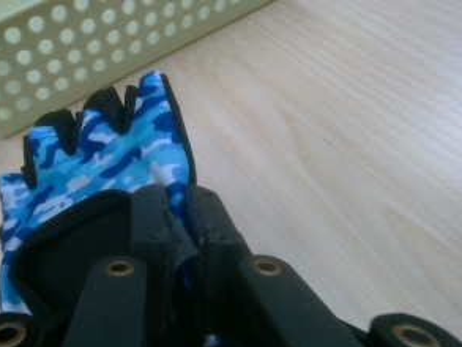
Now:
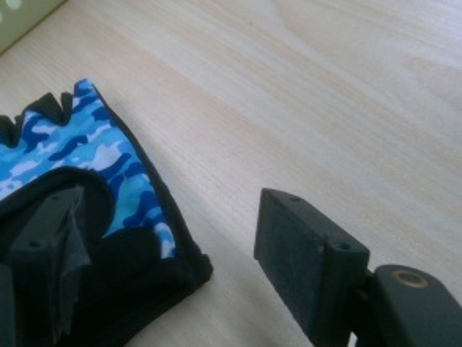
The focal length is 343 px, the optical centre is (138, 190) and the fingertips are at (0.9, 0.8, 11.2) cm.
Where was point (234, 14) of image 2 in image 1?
[258, 131]
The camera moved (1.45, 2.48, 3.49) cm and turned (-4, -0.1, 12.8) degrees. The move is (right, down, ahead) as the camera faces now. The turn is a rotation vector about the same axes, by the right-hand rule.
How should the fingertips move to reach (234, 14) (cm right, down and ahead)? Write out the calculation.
Same point in image 1: (258, 131)
Lens distortion: small
Without the rotation = (258, 131) rotated by (4, 0.1, -12.8) degrees = (242, 80)
Parallax in y = 80 − 14 = 66 px
Pixels from centre = 80 − 190 = -110 px
Depth = (focal length × move down − pixels from centre × move ahead) ÷ parallax = (343 × 2.48 − (-110) × 3.49) ÷ 66 = (850.64 − (-383.9)) ÷ 66 = 1234.54 ÷ 66 = 18.7 cm
Right of the camera = (x − centre x) × depth ÷ focal length = (234 − 138) × 18.7 ÷ 343 = 5.2 cm
Down from the camera = (y − centre y) × depth ÷ focal length = (14 − 190) × 18.7 ÷ 343 = -9.6 cm
Offset = (right, down, depth) − fingertips = (5.2, -9.6, 18.7) − (0.9, 0.8, 11.2) = (4.3, -10.4, 7.5) cm
Between the fingers? no
